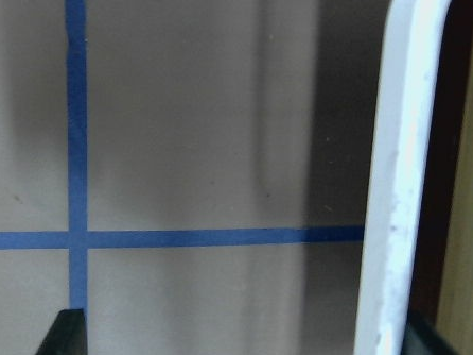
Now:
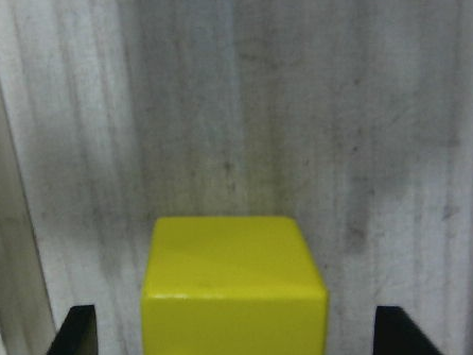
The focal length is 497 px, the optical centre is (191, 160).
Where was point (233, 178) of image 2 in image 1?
out of view
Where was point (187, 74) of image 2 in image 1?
out of view
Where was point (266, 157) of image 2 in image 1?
out of view
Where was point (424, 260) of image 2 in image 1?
out of view
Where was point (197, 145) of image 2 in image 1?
out of view
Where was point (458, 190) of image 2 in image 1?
out of view
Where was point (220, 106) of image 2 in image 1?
out of view
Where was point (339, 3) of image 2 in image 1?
out of view
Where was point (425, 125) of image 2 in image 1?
out of view
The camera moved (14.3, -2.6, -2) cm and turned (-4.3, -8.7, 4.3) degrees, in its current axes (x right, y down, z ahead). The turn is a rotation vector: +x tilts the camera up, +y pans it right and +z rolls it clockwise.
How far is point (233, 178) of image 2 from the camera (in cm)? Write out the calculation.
In image 1: out of view, so can't triangulate
Depth by eye ≈ 16.7 cm
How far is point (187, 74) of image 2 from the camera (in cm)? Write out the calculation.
In image 1: out of view, so can't triangulate
Depth by eye ≈ 15.6 cm
